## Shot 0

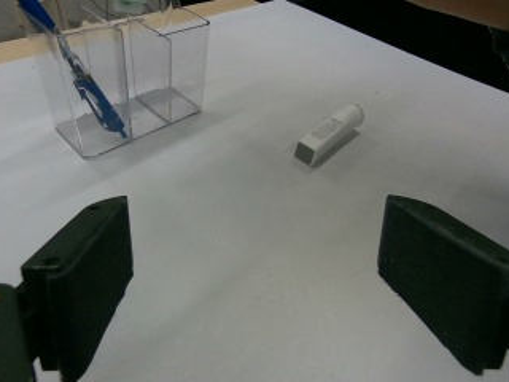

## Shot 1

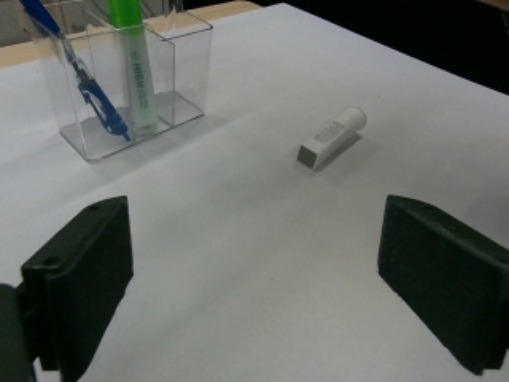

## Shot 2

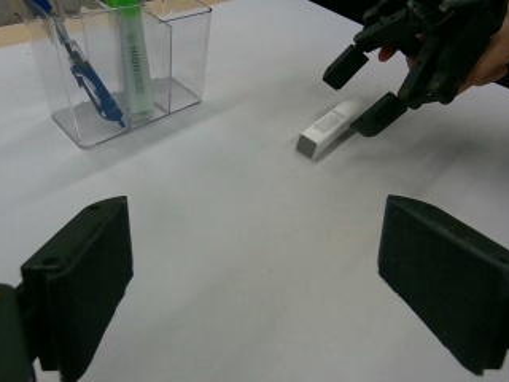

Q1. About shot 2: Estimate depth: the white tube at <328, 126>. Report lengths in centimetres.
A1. About 30.2 cm

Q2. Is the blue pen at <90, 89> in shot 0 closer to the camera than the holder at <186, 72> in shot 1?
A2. Yes

